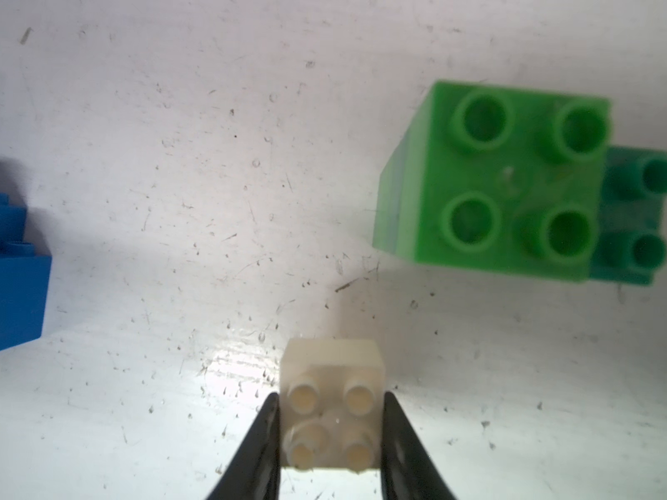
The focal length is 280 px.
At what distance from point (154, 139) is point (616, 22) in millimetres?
212

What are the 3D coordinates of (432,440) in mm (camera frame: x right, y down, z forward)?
(46, 82, 131)

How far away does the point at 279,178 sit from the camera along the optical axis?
0.129 m

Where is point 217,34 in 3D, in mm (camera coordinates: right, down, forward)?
(-53, -92, 128)

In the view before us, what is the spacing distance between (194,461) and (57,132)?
0.526 feet

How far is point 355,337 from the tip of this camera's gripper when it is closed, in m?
0.039

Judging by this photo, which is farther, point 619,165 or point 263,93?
point 263,93

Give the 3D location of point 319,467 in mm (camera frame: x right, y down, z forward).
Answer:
(-4, 60, 84)

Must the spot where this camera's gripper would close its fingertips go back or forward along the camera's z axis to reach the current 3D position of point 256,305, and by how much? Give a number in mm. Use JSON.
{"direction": "forward", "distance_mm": 36}

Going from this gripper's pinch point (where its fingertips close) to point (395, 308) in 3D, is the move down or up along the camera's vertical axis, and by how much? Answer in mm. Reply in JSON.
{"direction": "up", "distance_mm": 25}

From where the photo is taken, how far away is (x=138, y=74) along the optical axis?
129 millimetres

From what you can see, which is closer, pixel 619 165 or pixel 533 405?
pixel 619 165

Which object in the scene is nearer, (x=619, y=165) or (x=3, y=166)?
(x=619, y=165)

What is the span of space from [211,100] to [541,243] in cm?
13.7

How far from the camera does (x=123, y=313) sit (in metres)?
0.134

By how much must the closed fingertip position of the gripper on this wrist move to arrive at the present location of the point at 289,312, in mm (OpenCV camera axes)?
(-20, -23, 36)

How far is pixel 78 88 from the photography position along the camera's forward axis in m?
0.130

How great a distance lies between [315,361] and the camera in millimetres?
86

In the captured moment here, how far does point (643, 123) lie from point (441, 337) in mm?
124

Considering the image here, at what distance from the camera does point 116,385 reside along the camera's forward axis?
0.443ft

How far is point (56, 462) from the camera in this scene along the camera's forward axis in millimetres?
138

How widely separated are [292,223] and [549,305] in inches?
4.78

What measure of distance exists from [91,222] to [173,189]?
0.043 metres

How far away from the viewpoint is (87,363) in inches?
5.32

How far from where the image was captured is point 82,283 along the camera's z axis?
13.4 cm
